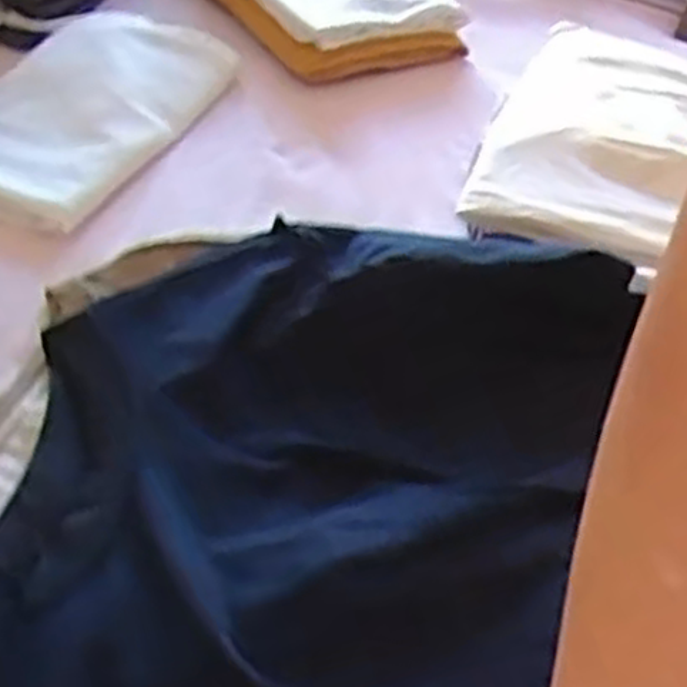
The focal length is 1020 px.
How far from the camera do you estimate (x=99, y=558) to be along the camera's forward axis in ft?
1.48

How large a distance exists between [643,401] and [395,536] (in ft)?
0.59

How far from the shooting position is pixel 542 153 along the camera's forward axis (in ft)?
2.27

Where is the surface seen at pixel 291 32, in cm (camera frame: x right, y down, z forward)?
(-4.1, -24.4, 80.0)

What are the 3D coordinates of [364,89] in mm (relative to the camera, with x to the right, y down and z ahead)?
(16, -202, 811)

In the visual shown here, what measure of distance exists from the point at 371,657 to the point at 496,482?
0.11m

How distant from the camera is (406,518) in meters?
0.46

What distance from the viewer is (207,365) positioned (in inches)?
21.30

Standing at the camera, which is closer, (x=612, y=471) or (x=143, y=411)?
(x=612, y=471)

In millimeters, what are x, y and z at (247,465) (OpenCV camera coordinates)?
(-47, 59, 495)

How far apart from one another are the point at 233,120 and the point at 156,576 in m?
0.40

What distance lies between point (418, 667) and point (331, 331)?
198 millimetres

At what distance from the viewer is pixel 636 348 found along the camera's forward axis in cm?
30.3

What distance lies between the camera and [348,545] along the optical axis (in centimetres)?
44.8

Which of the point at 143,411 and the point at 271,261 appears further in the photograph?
the point at 271,261

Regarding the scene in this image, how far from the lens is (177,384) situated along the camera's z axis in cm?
53.3

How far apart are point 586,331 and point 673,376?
0.26 metres

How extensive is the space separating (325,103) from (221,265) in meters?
0.24

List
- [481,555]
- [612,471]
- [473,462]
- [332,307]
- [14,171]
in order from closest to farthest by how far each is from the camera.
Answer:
[612,471] → [481,555] → [473,462] → [332,307] → [14,171]

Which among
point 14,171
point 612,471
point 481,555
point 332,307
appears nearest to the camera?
point 612,471

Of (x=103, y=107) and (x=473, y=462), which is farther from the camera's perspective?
(x=103, y=107)

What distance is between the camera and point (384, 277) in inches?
22.27

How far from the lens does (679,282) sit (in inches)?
11.43
